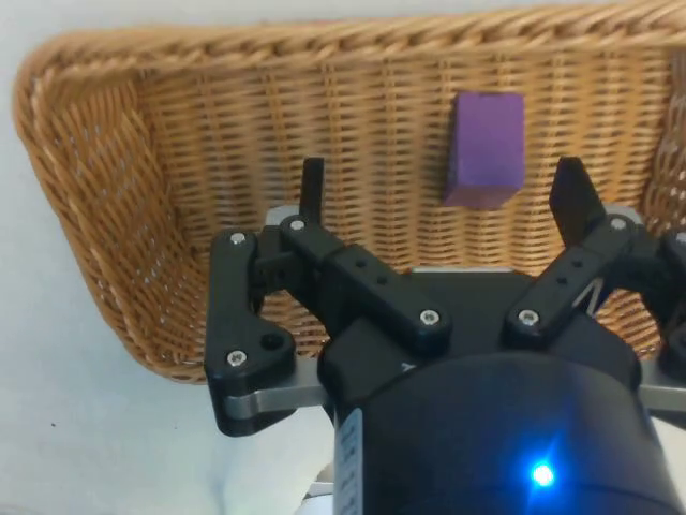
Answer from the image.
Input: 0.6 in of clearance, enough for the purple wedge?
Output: Nope.
